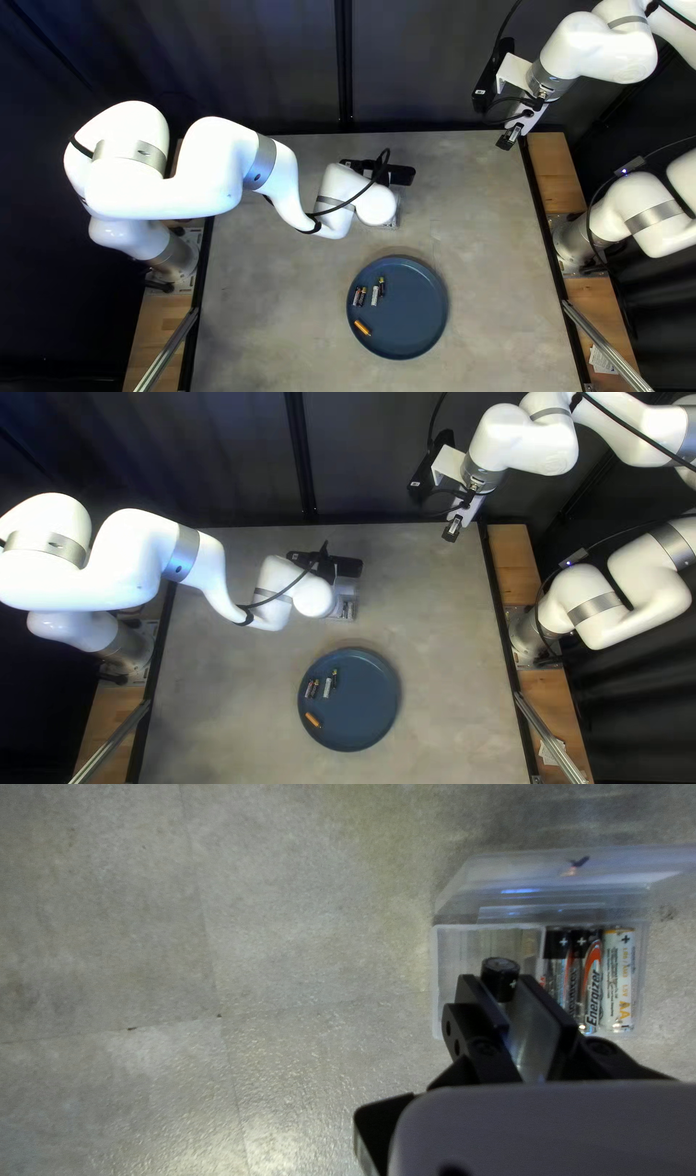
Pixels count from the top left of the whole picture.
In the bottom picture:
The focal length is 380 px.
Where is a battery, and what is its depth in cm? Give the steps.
Position in the image: (500, 972)
Edges: (481, 975), (515, 983)
Span in the image = sqrt((515 - 481)^2 + (983 - 975)^2) = 35 px
True span: about 1.3 cm
Distance from the camera = focal length * true span / span in the image = 380 * 1.3 / 35 = 14.1 cm
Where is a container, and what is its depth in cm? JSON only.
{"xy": [437, 980], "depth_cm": 20.9}
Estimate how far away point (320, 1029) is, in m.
0.216
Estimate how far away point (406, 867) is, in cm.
20.1
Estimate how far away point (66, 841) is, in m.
0.208
